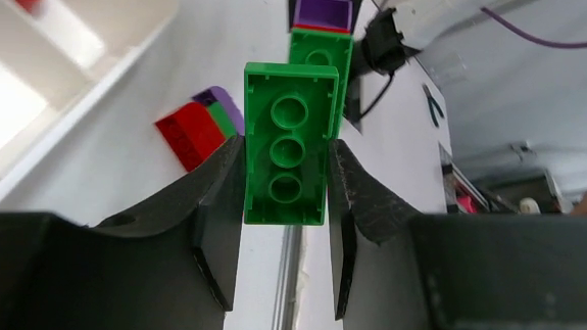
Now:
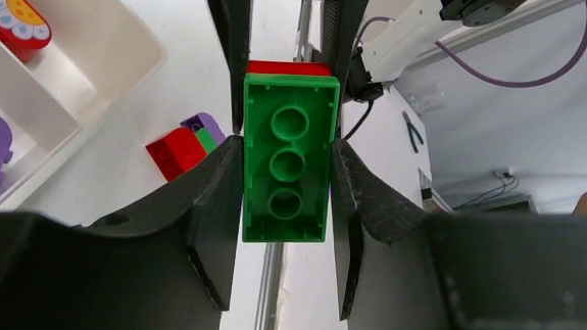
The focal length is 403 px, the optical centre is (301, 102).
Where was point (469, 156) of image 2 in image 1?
[486, 130]
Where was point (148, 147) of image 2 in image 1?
[158, 124]
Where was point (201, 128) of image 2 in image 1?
[214, 102]
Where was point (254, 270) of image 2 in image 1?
[273, 253]
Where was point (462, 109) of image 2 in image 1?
[485, 82]
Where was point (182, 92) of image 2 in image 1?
[192, 64]
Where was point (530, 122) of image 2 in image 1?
[556, 94]
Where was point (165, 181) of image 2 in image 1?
[176, 160]
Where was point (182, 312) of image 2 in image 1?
on the gripper
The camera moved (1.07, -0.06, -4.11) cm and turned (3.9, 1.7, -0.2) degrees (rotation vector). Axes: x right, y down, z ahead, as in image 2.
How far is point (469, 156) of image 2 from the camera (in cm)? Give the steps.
Match in image 1: (486, 130)
Lens distortion: small
Without the rotation = (486, 130) rotated by (-3.9, -1.7, 0.2) degrees = (473, 158)
Parallax in x = 473 - 469 = 4 px, too small to triangulate
Depth by eye ≈ 242.2 cm
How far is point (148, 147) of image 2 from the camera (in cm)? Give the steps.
Match in image 1: (158, 124)
Lens distortion: small
Without the rotation = (158, 124) rotated by (-3.9, -1.7, 0.2) degrees = (143, 152)
Parallax in x = 143 - 148 = -5 px, too small to triangulate
Depth by eye ≈ 41.2 cm
